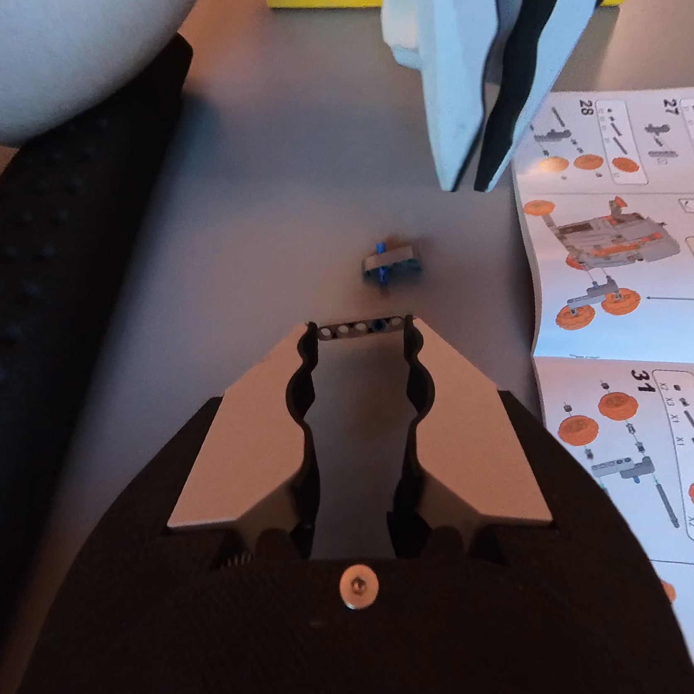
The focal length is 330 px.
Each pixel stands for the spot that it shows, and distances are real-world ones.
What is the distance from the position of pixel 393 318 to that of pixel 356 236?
0.229 ft

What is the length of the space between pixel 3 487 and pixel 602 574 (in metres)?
0.21

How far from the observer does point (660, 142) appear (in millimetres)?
191

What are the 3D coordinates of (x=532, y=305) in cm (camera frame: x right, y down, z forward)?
(9.6, -2.1, 16.8)

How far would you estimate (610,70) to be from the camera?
8.53 inches

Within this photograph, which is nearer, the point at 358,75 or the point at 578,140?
the point at 578,140

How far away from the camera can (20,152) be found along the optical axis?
21.3 centimetres

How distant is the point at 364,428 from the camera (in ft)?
0.51

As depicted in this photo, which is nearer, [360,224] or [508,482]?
[508,482]

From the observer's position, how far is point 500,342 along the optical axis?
16.3 cm

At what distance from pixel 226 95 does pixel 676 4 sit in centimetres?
32.7

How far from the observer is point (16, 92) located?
0.616ft

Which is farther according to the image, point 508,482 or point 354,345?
point 354,345

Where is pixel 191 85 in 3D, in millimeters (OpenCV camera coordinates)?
(-111, -189, 254)

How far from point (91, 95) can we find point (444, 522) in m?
0.28

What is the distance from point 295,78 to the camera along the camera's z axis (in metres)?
0.24

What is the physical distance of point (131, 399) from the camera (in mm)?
175
